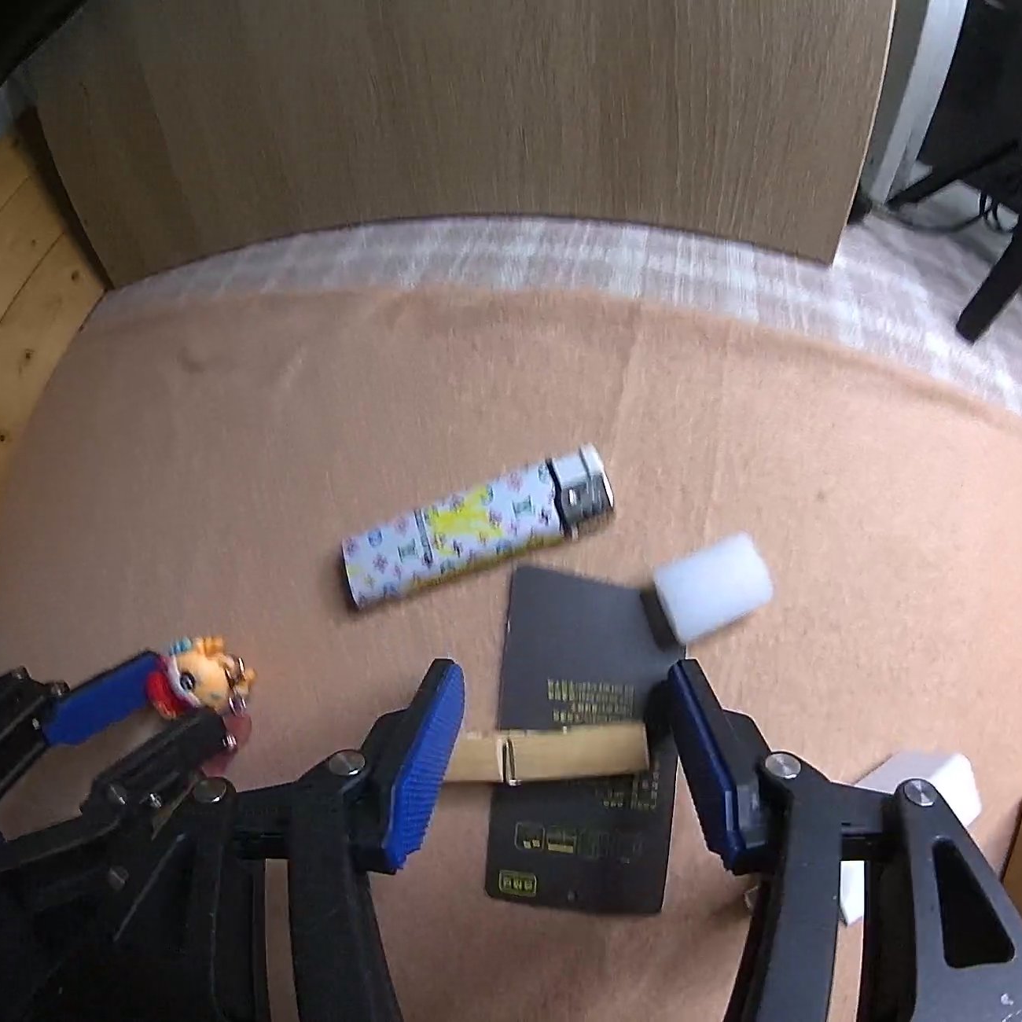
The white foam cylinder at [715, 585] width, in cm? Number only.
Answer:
2.2
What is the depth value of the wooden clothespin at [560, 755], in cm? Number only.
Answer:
11.3
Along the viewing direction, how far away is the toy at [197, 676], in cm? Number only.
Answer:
12.1
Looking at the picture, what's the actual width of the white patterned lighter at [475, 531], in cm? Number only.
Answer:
2.3
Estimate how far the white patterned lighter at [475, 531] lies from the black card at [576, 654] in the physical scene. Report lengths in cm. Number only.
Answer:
4.5
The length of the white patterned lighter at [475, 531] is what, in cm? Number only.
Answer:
8.3
